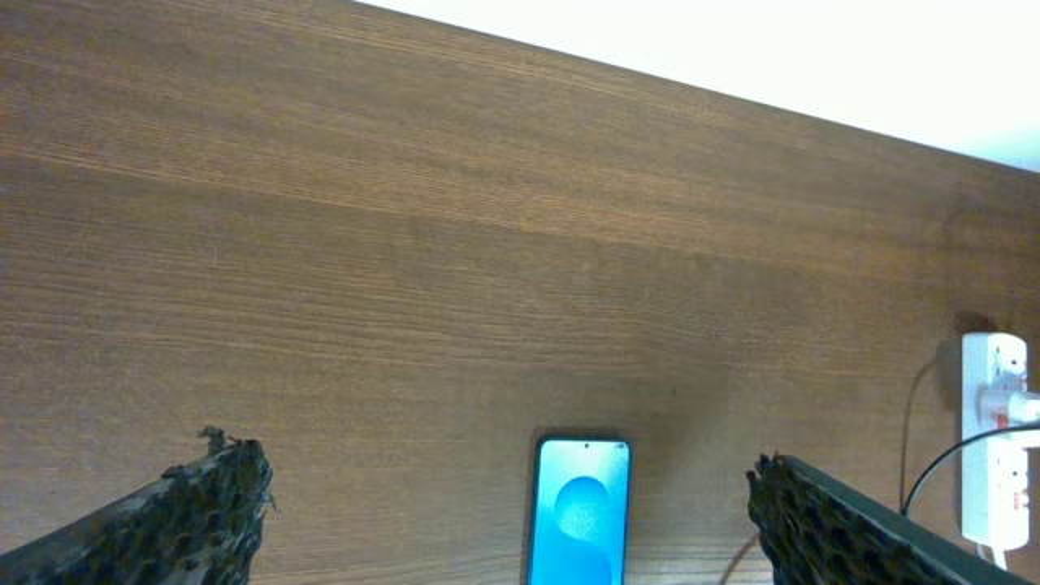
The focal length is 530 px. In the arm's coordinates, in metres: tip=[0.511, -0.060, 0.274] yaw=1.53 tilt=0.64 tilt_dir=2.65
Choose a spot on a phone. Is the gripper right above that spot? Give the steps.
Phone: pixel (579, 511)
Going straight down, the gripper lands at: (391, 385)
Offset right in the image: about 0.139 m
Offset up in the image: about -0.093 m
Image right, in the arm's axes = (cos(yaw), sin(yaw)) = (cos(1.53), sin(1.53)) = (0.041, 0.999)
Image up, in the arm's axes = (-sin(yaw), cos(yaw)) = (-0.999, 0.041)
Move = offset right * image right + offset up * image up = 0.139 * (0.041, 0.999) + (-0.093) * (-0.999, 0.041) = (0.099, 0.135) m
New position = tip + move = (0.511, -0.060) + (0.099, 0.135) = (0.610, 0.075) m
Distance to move = sqrt(0.099^2 + 0.135^2) = 0.167 m
Lined up (within 0.02 m)? 0.167 >= 0.02, so no
